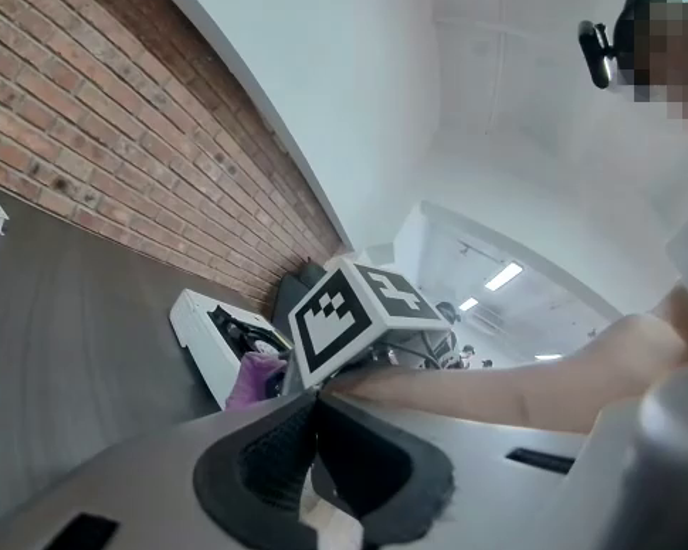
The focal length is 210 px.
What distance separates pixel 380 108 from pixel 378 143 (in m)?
0.212

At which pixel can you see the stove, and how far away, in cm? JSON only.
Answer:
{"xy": [222, 333], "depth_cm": 33.3}

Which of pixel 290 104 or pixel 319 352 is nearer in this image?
pixel 319 352

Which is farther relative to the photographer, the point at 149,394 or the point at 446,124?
the point at 446,124

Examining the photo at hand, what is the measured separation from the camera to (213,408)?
0.257m

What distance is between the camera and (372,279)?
0.463 feet

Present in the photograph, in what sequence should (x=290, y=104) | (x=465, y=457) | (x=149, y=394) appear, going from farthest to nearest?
(x=290, y=104)
(x=149, y=394)
(x=465, y=457)

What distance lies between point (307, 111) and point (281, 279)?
0.843 m

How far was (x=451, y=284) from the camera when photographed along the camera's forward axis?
4.939 metres

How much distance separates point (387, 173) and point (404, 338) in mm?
1607

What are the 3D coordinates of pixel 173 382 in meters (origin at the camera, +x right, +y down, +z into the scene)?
(-0.258, 0.165, 0.244)

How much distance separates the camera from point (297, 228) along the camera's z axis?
1.215 m

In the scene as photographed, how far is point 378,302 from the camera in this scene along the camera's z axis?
0.392 feet

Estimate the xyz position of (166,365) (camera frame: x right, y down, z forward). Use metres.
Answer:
(-0.288, 0.148, 0.262)

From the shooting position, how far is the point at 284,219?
109.0 centimetres

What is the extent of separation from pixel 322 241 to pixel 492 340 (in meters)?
5.317

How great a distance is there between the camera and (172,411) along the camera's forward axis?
0.645 ft

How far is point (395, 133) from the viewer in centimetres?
133.5
